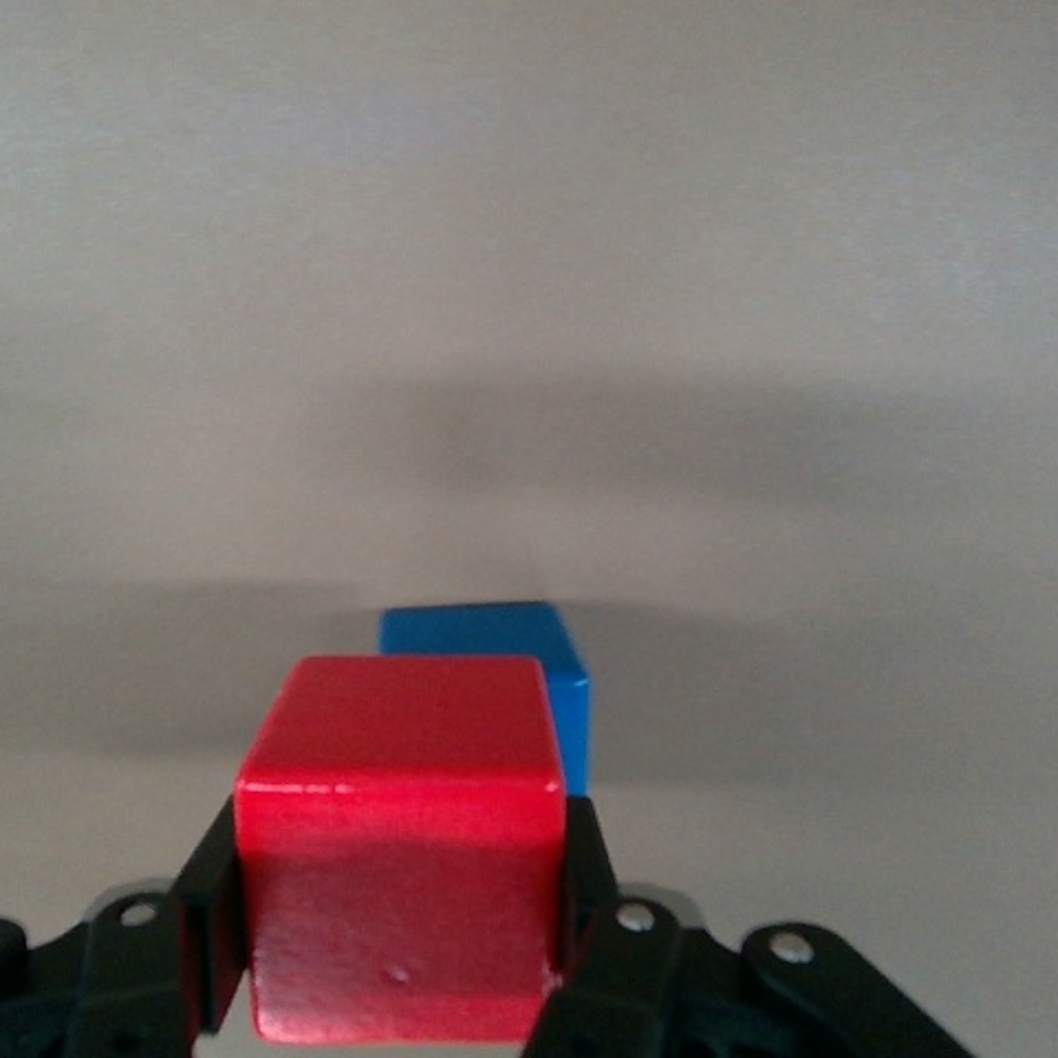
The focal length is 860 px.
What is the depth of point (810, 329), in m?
0.226
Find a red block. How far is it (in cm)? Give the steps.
Location: (402, 783)
Opposite edges: (239, 849), (563, 849)
Span in the image = 563 - 239 = 324 px
Real span: about 5.0 cm
Distance = focal length * real span / span in the image = 860 * 5.0 / 324 = 13.3 cm
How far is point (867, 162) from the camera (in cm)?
21.5
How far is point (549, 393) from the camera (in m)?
0.226
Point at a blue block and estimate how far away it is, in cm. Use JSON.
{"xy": [527, 629], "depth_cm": 22.6}
